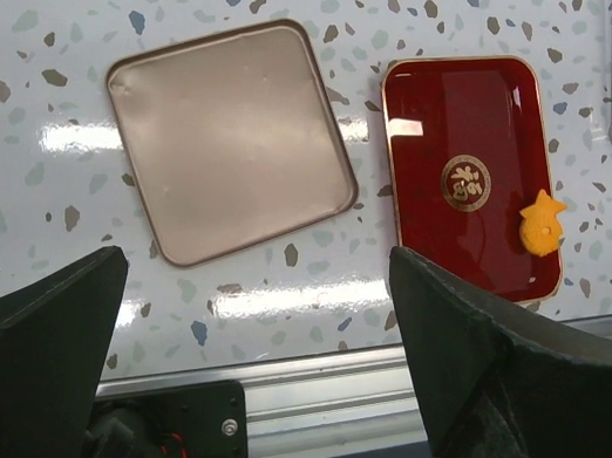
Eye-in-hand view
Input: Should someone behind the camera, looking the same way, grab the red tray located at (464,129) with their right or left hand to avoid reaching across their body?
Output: right
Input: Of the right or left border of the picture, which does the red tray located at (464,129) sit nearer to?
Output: right
